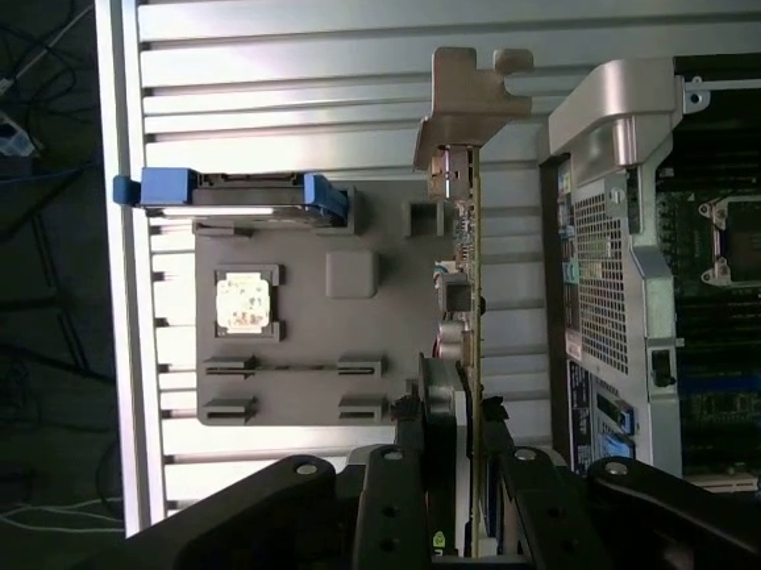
(1) For my lab report, what is the width of the processor chip @ x=244, y=290? Answer in centimeters.
Solution: 4.5
(2) From this vantage point, how far off is the processor chip @ x=244, y=290? Answer in centimeters.
Solution: 42.5
